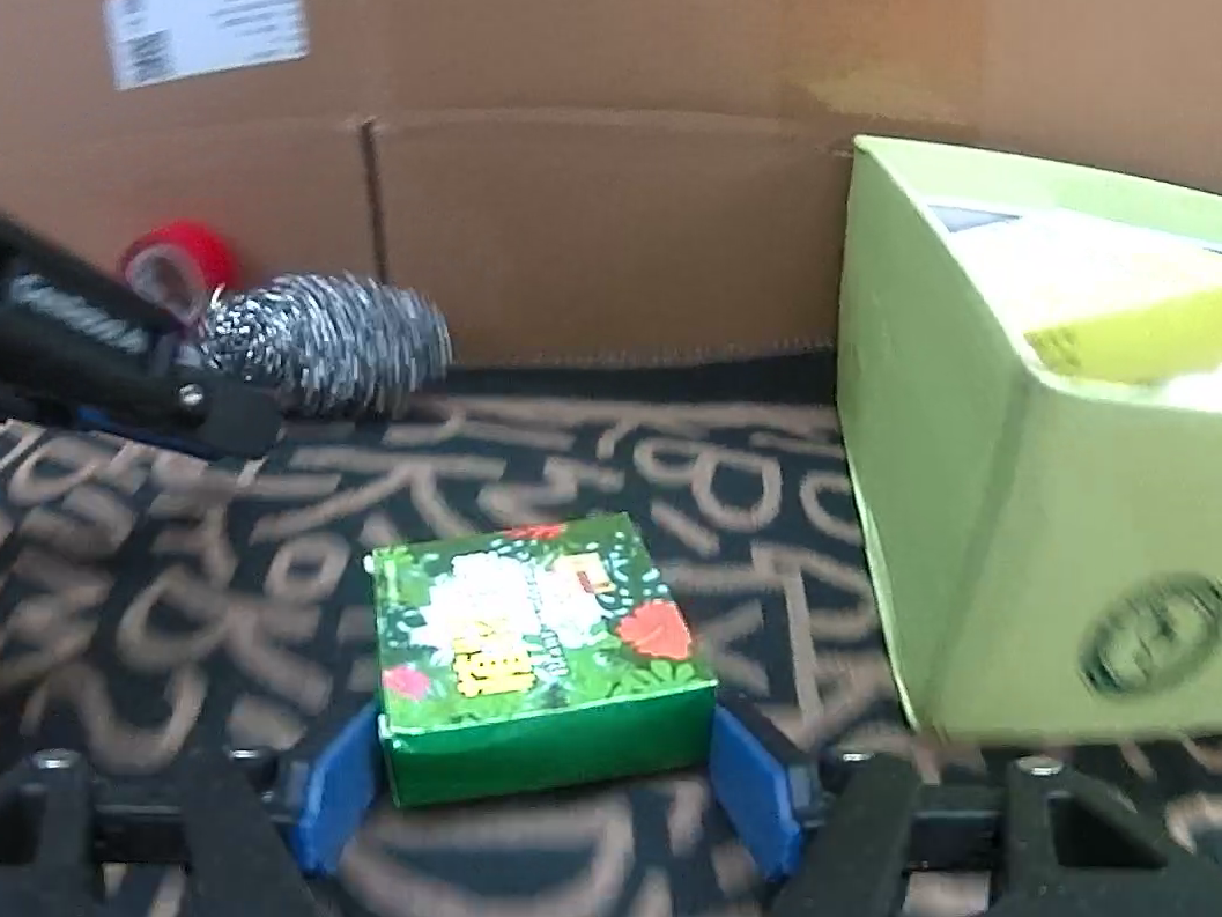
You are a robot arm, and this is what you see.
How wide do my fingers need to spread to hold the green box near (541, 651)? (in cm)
Something like 5.3 centimetres.
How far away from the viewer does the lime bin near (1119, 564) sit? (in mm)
Roughly 130 millimetres from the viewpoint.
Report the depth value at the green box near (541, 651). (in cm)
That's 14.4 centimetres.
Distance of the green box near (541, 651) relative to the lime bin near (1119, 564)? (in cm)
~10.5 centimetres
